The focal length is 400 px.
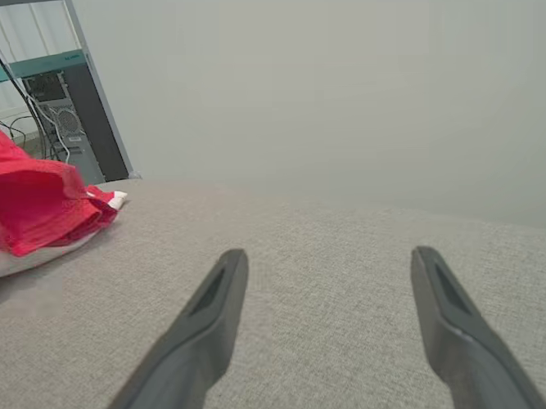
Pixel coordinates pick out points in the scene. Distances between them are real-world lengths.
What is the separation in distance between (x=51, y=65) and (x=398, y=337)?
4.969 feet

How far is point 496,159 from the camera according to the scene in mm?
508

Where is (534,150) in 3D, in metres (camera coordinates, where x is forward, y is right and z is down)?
(0.476, 0.331, -0.070)

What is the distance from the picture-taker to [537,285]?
7.88 inches

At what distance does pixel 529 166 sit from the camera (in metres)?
0.49

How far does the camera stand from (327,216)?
336mm

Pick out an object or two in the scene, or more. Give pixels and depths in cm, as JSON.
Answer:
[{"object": "blank pale wall", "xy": [374, 45], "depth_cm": 54.6}, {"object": "counter", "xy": [331, 355], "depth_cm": 18.0}]

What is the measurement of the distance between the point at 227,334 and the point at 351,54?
556 mm

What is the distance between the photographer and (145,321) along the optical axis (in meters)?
0.23

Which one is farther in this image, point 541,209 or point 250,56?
point 250,56

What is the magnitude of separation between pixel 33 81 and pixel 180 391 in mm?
1593

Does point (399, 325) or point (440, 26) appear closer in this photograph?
point (399, 325)

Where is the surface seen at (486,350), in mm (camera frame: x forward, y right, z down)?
(68, 39, 26)

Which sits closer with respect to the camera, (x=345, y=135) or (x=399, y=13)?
(x=399, y=13)

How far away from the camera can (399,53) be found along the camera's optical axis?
1.740 feet

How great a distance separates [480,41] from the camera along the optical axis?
46.6 centimetres

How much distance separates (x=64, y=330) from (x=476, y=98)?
50.0 centimetres

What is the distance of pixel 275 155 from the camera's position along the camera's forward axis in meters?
0.73
